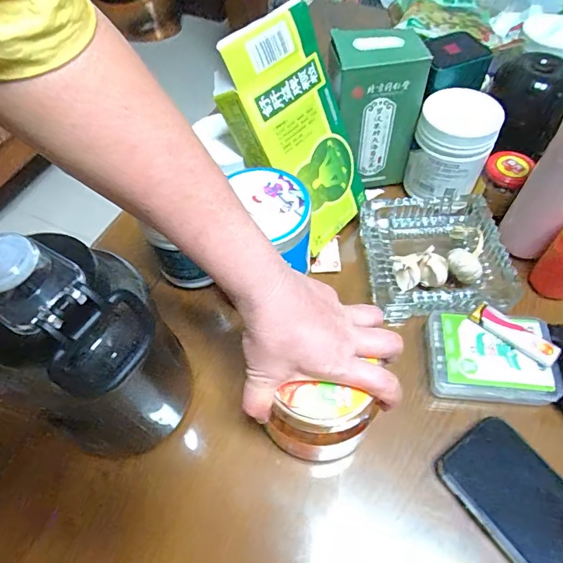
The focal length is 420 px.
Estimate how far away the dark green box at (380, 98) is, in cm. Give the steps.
Edges: (380, 29), (380, 187)
Real span: about 19.0 cm
Apparent span = 187 - 29 = 158 px
Depth = focal length * real span / apparent span = 420 * 19.0 / 158 = 50.5 cm
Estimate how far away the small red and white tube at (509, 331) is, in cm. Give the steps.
Edges: (475, 308), (556, 360)
Real span: about 9.3 cm
Apparent span = sqrt((556 - 475)^2 + (360 - 308)^2) = 96 px
Depth = focal length * real span / apparent span = 420 * 9.3 / 96 = 40.7 cm
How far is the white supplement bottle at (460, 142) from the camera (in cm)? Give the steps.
Edges: (470, 89), (439, 198)
Real span: about 13.7 cm
Apparent span = sqrt((470 - 439)^2 + (198 - 89)^2) = 113 px
Depth = focal length * real span / apparent span = 420 * 13.7 / 113 = 50.9 cm
